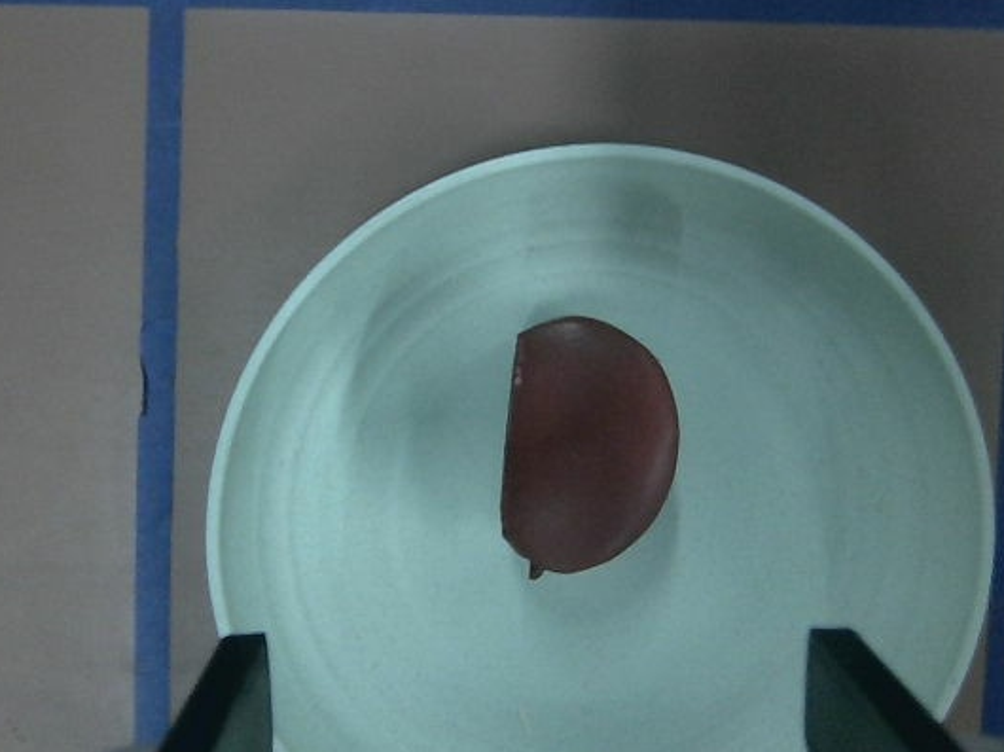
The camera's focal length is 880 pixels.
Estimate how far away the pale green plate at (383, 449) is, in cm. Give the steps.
Actual size ≈ 19.6 cm
Opposite edges: (213, 465), (987, 465)
Apparent size = 987 - 213 = 774 px
Depth = focal length × actual size / apparent size = 880 × 19.6 / 774 = 22.3 cm
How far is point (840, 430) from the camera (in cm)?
24.1
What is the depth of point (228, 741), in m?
0.121
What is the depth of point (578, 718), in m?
0.246
